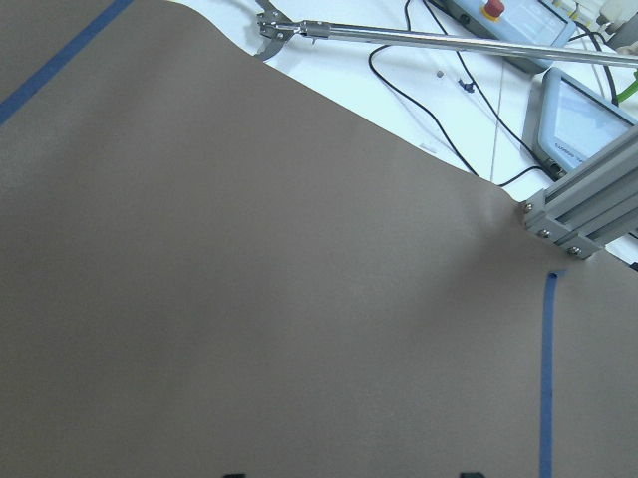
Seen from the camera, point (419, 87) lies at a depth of 62.1 centimeters.
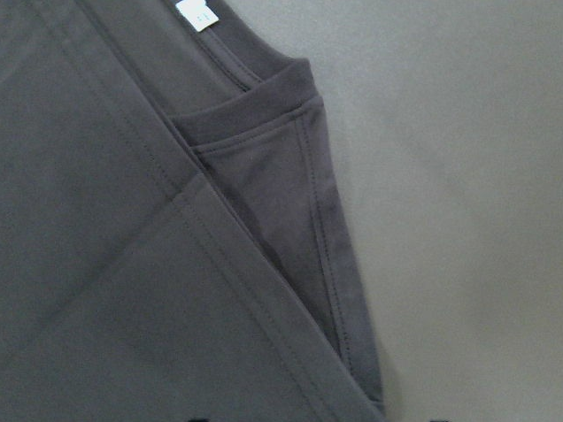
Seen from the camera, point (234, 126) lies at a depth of 19.2 centimeters.
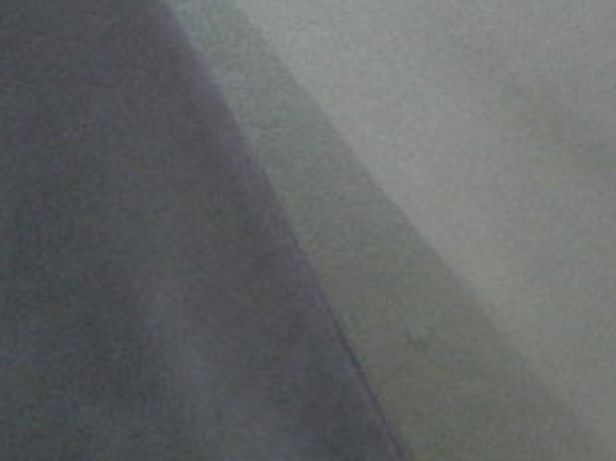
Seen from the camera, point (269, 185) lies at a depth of 19.4 centimeters.
